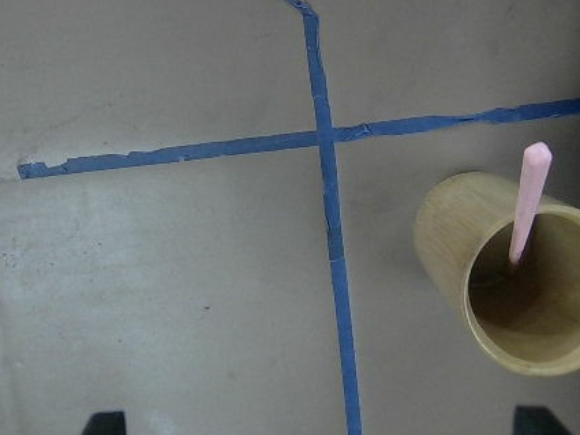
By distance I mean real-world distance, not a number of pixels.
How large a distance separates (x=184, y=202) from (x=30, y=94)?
12.4cm

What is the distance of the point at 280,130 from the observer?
411 millimetres

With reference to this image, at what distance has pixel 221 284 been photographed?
43.5 centimetres

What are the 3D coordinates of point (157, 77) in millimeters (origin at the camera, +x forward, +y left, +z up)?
(406, 86, 92)

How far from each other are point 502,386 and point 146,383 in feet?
0.82

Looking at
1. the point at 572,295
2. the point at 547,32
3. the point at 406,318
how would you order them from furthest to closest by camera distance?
the point at 406,318 → the point at 547,32 → the point at 572,295

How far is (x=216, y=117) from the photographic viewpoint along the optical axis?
411mm

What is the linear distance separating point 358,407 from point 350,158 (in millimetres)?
176

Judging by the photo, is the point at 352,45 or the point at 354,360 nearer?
the point at 352,45

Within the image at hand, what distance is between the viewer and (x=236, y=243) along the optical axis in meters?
0.43

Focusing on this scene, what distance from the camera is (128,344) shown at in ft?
1.46

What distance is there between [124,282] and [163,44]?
0.539 ft

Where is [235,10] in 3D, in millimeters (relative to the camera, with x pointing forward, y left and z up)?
(396, 35, 132)

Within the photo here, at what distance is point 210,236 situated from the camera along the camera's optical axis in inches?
16.83

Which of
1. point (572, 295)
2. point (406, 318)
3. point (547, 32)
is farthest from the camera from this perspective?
point (406, 318)

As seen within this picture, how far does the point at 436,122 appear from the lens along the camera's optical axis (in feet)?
1.34

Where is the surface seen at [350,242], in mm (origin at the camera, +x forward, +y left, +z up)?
(426, -40, -16)

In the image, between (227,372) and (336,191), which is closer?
(336,191)

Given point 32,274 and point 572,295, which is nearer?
point 572,295

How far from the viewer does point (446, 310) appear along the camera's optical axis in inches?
17.09

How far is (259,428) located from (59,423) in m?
0.15

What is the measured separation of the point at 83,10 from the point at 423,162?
0.24 m

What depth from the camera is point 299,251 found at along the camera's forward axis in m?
0.43
